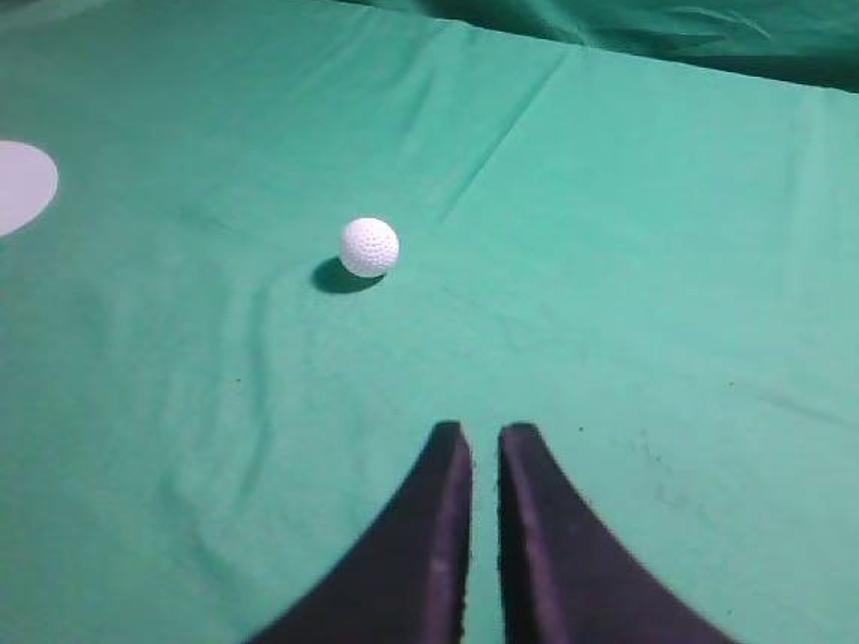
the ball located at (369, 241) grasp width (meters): 0.039
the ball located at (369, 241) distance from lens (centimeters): 48.8
